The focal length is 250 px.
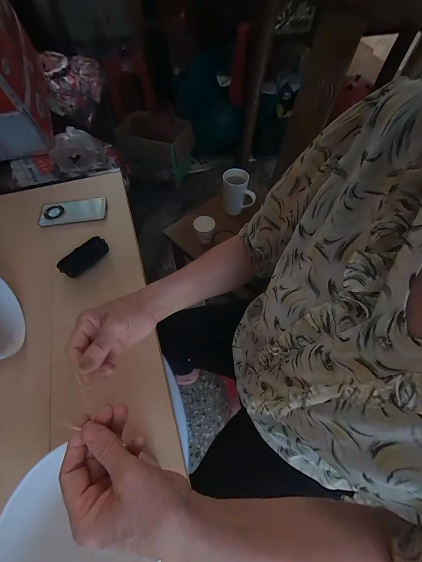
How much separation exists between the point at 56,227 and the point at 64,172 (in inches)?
14.84

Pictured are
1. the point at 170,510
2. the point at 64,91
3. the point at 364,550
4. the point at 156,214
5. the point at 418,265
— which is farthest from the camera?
the point at 156,214

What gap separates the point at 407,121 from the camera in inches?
7.99

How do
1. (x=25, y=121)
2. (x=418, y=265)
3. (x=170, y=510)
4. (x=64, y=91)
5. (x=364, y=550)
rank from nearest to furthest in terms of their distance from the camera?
(x=418, y=265)
(x=170, y=510)
(x=364, y=550)
(x=25, y=121)
(x=64, y=91)

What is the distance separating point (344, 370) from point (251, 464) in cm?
54.6

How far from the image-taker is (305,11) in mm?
1500

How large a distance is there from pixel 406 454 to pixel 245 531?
14.9 cm

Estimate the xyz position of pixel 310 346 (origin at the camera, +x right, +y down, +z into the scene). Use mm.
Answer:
(104, 68, 257)

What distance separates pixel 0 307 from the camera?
1.470ft

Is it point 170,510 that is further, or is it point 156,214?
point 156,214

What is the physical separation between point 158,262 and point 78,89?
820 mm

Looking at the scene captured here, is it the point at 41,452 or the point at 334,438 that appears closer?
the point at 334,438

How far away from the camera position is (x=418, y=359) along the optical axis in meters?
0.178

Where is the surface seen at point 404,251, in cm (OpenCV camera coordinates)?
(14.6, -2.2, 18.6)

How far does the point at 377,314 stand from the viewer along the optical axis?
0.203 metres

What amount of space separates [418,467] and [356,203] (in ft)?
0.697

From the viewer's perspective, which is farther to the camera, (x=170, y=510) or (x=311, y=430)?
(x=311, y=430)

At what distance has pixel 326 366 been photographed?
0.786 ft

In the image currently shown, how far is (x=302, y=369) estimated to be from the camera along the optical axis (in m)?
0.267

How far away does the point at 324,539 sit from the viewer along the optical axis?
0.228m

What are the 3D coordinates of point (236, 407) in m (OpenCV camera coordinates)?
(0.087, 0.437, 0.852)

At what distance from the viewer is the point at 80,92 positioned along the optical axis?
3.536ft

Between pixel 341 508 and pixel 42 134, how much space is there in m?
1.267
